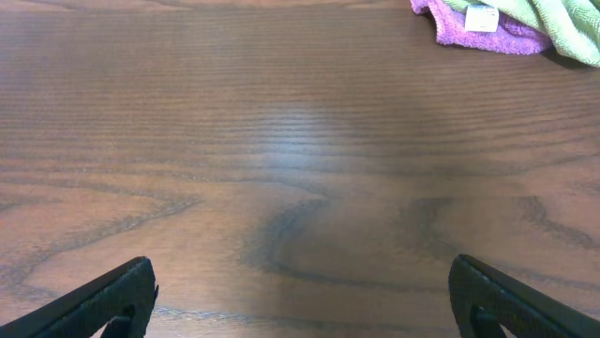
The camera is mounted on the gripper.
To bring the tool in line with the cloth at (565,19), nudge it right.
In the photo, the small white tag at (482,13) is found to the right of the gripper.
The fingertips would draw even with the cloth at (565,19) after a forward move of 6 inches.
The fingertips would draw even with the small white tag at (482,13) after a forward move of 7 inches.
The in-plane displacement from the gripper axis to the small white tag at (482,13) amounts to 5 inches right and 3 inches up.
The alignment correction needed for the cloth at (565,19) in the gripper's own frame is 7 inches right and 3 inches up.
